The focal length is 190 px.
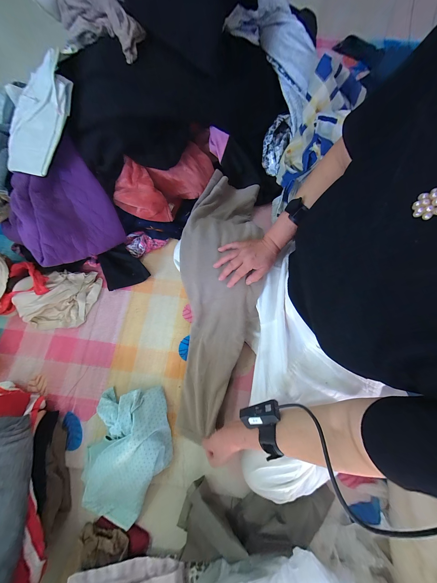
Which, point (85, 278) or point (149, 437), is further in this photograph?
point (85, 278)

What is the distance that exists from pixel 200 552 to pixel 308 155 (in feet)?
3.28

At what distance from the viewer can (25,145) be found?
497mm

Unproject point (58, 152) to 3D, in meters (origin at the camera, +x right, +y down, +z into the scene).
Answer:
(-0.409, -0.355, 0.494)

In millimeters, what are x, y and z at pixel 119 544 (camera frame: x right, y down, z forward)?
(-228, 582, 444)

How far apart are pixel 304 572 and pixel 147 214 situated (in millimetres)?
835

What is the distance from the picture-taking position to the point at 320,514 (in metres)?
0.44

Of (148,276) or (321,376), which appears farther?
(148,276)

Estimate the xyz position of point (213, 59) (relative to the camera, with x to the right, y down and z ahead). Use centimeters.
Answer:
(-1.4, -61.0, 50.8)

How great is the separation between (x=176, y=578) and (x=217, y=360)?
44.4cm

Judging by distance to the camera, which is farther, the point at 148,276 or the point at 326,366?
the point at 148,276

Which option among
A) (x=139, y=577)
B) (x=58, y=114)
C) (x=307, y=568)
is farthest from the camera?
(x=58, y=114)

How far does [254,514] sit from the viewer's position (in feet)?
1.46

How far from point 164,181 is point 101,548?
930 millimetres

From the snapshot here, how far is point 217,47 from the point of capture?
494 mm

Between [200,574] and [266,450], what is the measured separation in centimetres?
36.5

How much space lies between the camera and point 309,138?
55.6 cm

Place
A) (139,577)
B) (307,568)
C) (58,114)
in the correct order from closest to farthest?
(307,568), (139,577), (58,114)

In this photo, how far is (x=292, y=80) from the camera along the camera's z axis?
1.878ft

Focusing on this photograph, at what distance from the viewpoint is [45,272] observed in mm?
590

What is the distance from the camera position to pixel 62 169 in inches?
20.01

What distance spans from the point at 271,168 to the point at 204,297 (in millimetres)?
504

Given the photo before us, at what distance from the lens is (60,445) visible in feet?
1.65
